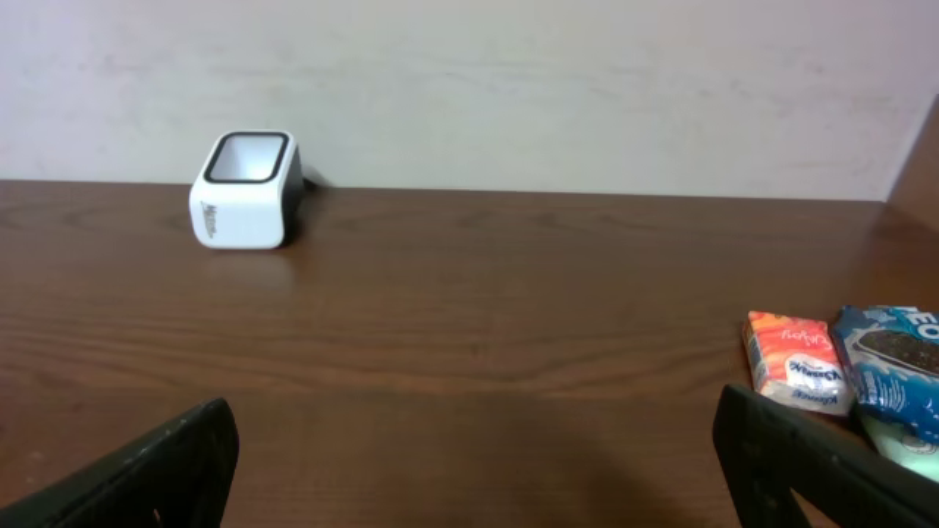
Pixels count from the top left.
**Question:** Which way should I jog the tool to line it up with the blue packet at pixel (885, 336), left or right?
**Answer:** right

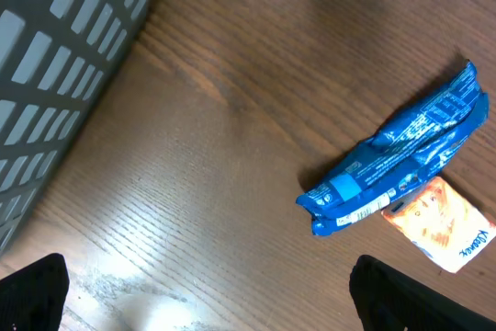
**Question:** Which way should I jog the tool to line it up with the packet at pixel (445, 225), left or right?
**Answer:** right

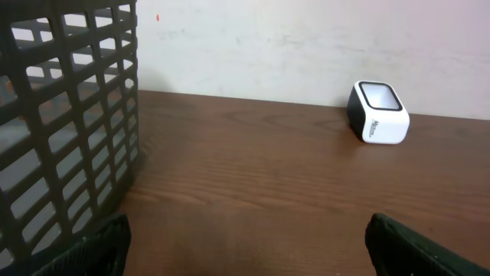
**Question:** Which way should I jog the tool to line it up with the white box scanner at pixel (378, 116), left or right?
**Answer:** right

